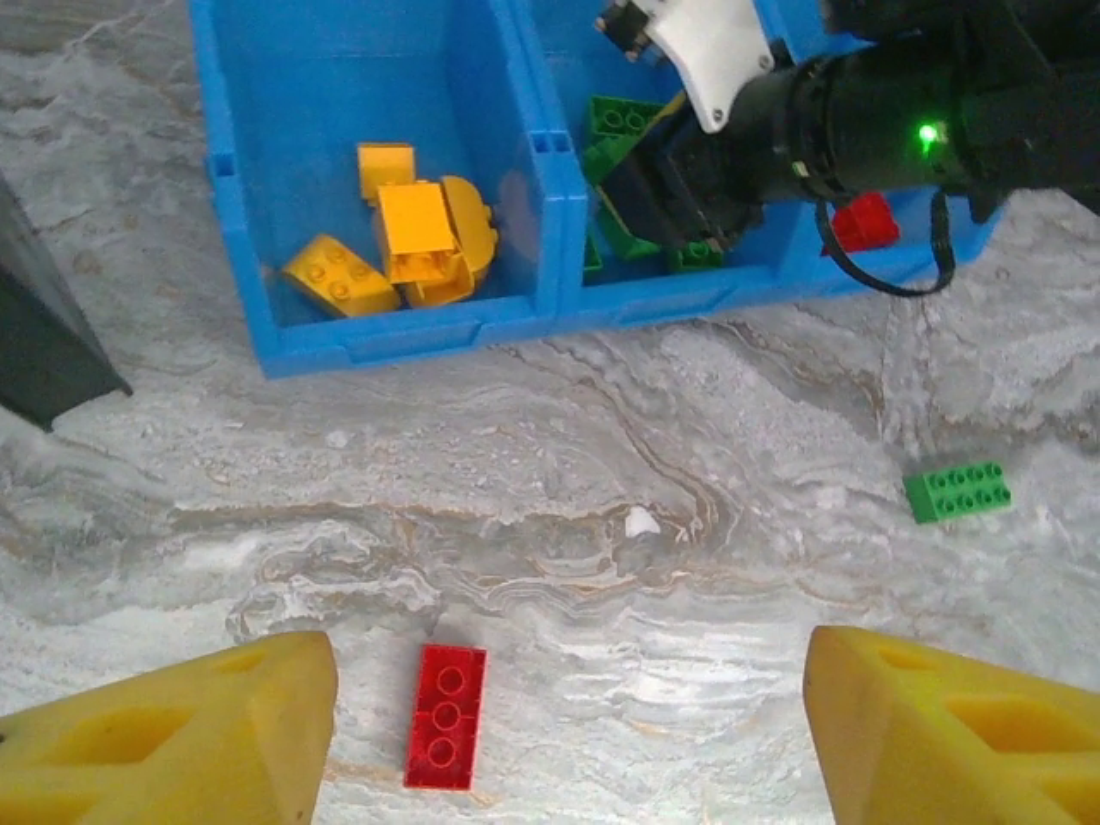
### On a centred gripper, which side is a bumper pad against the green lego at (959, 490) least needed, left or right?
left

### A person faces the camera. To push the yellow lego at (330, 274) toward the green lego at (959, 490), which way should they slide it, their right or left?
left

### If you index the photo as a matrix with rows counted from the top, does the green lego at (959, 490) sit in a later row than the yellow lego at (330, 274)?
yes

